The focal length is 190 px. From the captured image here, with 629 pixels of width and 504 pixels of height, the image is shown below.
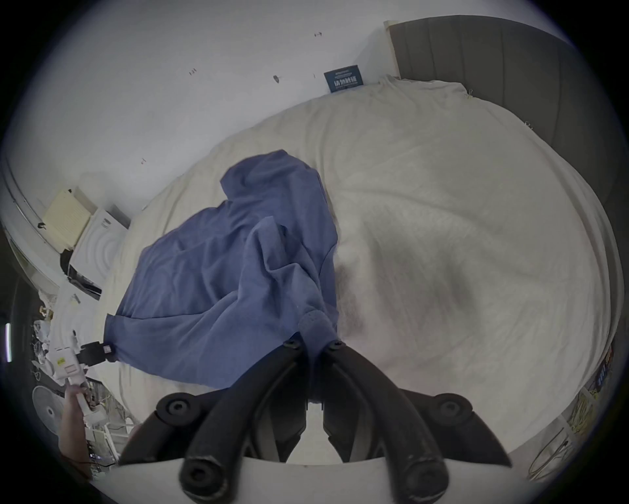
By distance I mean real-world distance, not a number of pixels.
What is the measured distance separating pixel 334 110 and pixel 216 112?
2.264 feet

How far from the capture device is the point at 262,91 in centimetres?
66.9

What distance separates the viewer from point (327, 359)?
3.16 inches

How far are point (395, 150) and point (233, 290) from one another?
328 mm

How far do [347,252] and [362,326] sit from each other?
0.083m

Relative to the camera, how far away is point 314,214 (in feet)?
0.781

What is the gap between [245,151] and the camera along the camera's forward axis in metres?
0.530

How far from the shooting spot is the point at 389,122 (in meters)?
0.313

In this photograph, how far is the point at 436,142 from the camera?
0.234 metres

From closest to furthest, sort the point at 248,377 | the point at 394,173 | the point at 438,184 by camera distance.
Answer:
the point at 248,377 → the point at 438,184 → the point at 394,173

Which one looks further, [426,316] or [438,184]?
[438,184]

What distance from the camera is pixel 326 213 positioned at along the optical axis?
0.784 feet

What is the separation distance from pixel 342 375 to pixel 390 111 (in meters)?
0.506

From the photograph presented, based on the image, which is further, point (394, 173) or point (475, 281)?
point (394, 173)

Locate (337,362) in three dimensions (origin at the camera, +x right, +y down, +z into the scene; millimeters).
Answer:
(10, 49, 74)

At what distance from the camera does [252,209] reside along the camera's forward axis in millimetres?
294

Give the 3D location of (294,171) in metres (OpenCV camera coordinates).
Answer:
(-0.033, -0.133, 0.288)

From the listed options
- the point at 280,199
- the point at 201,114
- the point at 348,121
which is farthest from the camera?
the point at 201,114

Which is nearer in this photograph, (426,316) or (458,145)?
(426,316)

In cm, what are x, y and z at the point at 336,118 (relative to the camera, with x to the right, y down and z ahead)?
(6.1, -35.9, 41.7)

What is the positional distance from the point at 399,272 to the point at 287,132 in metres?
0.521

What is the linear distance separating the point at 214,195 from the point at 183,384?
1.399ft

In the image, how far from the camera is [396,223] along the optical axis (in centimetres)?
20.4
